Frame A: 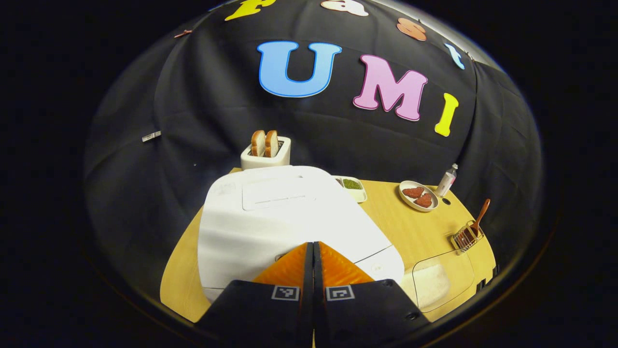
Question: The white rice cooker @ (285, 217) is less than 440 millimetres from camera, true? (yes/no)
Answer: yes

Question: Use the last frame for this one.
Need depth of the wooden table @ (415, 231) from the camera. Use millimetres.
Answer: 402 millimetres

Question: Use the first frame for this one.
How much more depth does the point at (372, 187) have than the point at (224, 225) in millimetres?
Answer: 442 millimetres

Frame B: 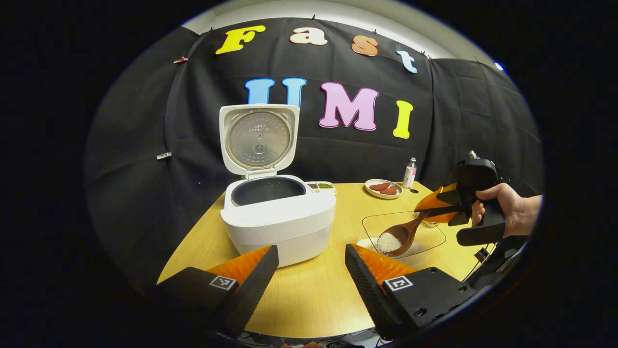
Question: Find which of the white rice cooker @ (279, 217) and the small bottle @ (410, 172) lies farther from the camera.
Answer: the small bottle

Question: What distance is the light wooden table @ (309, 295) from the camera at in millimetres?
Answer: 229 millimetres

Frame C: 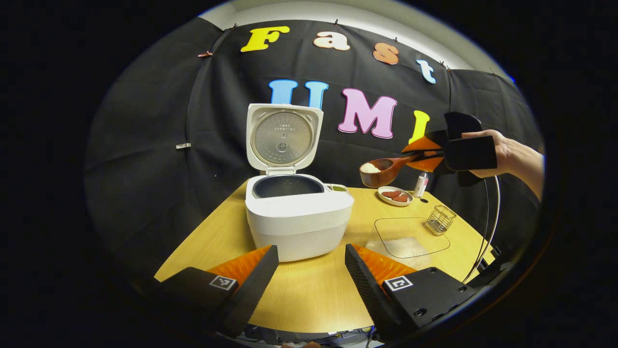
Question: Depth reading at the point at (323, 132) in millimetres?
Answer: 803 millimetres

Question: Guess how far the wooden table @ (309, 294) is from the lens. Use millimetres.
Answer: 230 millimetres

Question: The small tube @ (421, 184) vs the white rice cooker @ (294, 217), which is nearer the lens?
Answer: the white rice cooker

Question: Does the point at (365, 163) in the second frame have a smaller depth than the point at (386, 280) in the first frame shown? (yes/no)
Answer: no

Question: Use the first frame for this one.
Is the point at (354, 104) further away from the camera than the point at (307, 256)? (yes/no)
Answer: yes

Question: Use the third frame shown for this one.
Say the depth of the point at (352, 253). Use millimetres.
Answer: 122 millimetres

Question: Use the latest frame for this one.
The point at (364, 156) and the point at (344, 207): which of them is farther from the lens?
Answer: the point at (364, 156)

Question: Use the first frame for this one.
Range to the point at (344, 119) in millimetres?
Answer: 564 millimetres

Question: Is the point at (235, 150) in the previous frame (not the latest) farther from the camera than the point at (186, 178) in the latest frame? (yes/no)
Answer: no

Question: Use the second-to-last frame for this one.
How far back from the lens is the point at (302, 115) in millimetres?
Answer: 745 millimetres

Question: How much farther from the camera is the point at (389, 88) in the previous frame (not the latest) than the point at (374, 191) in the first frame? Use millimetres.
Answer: 115 millimetres

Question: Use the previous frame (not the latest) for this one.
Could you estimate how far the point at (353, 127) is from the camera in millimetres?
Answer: 793 millimetres

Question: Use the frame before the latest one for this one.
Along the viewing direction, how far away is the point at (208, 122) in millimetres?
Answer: 661 millimetres

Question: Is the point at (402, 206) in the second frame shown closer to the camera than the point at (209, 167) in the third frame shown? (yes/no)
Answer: yes

